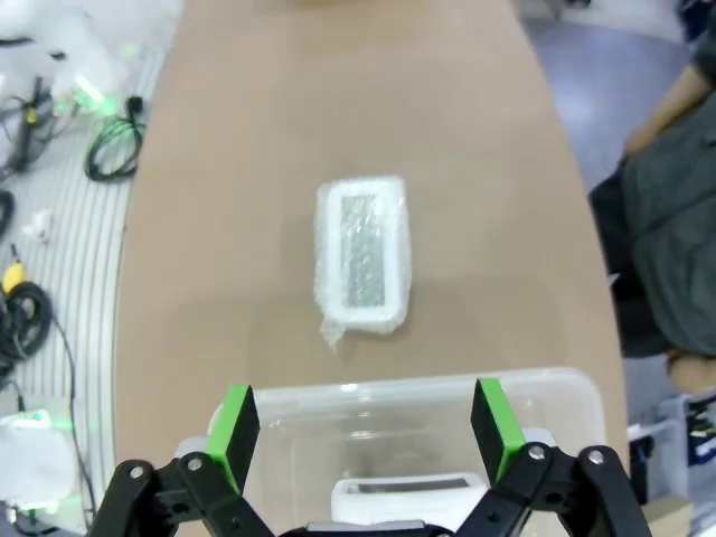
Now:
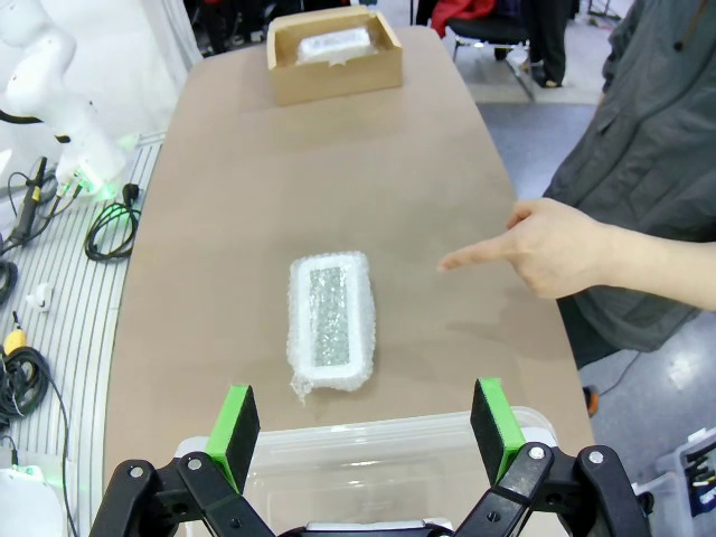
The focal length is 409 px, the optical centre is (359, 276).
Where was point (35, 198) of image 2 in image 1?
[30, 121]
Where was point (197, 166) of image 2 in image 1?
[207, 75]
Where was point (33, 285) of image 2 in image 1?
[31, 214]
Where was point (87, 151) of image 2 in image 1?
[85, 66]
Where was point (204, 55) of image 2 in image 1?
out of view
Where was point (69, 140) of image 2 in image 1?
[65, 57]
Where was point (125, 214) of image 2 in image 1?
[129, 130]
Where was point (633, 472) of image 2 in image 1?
[636, 413]
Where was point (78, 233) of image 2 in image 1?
[78, 153]
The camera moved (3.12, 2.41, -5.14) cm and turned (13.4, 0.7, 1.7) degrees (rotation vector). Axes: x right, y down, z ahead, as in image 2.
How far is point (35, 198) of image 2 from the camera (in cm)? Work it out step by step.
In image 1: (30, 121)
Lens distortion: too large to triangulate
Depth ≈ 81.4 cm
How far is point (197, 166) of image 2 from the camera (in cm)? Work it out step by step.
In image 1: (207, 75)
Lens distortion: too large to triangulate
Depth ≈ 66.1 cm
